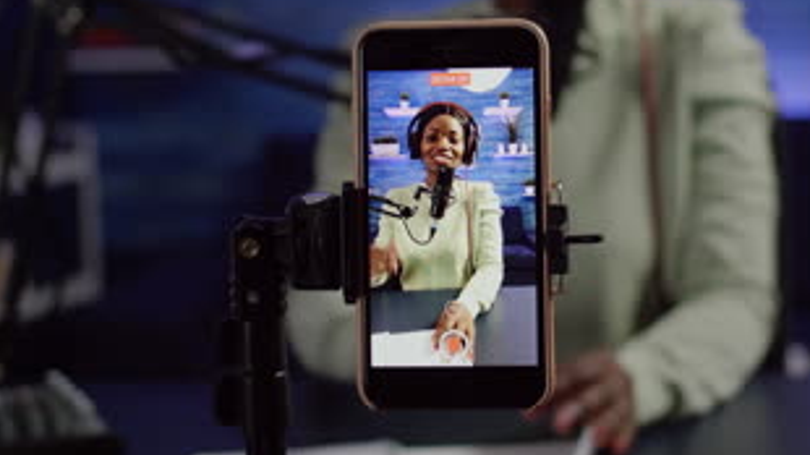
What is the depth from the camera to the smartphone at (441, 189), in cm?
46.7
